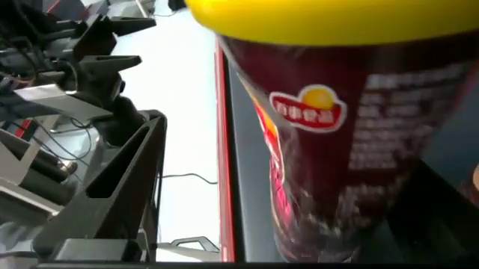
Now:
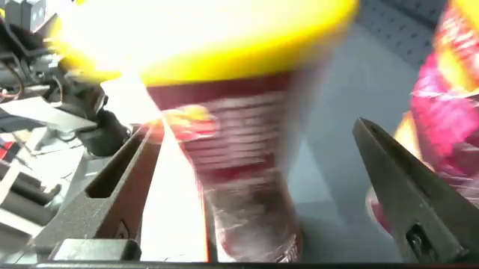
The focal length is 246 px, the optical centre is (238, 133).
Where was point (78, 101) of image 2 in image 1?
[94, 90]
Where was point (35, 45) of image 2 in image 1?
[48, 28]
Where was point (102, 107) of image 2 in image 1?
[119, 95]
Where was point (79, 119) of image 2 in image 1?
[95, 107]
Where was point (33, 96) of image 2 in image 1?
[47, 82]
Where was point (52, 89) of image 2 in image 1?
[66, 76]
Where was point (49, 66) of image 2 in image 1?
[64, 51]
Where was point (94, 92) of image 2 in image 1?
[111, 80]
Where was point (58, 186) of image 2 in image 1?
[74, 166]
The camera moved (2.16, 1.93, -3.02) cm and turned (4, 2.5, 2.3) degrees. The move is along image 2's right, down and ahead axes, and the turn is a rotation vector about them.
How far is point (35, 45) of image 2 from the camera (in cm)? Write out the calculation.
Match in image 1: (48, 28)
Lens distortion: small
Corrected for the turn = (48, 28) rotated by (-4, -2.5, -2.3) degrees = (32, 52)
Parallax in y = 52 − 45 = 7 px, too small to triangulate
Depth by eye ≈ 34.6 cm
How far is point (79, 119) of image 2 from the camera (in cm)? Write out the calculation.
Match in image 1: (95, 107)
Lens distortion: small
Corrected for the turn = (95, 107) rotated by (-4, -2.5, -2.3) degrees = (80, 130)
Parallax in y = 130 − 119 = 11 px
Pixels from centre = 130 − 133 = -3 px
Depth = (focal length × move down − pixels from centre × move ahead) ÷ parallax = (246 × 1.93 − (-3) × (-3.02)) ÷ 11 = (474.78 − 9.06) ÷ 11 = 465.72 ÷ 11 = 42.3 cm
